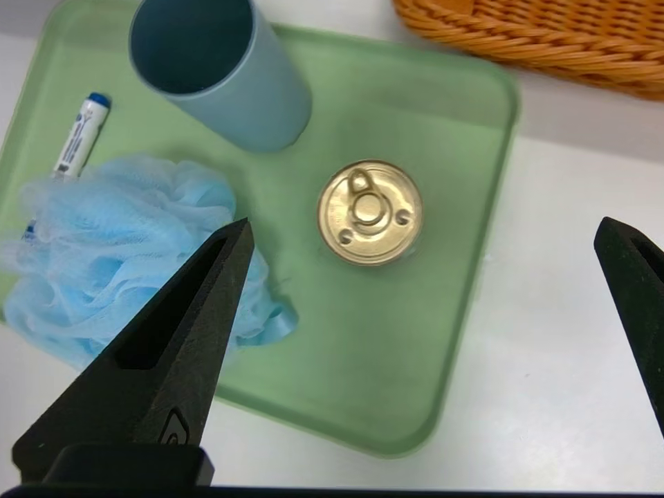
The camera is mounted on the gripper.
Hey, how wide's the small squat round tin can seen at <369, 201>? In m, please.
Answer: around 0.064m
Depth estimate for the small squat round tin can seen at <369, 201>, please. In m, please.
Answer: around 0.276m
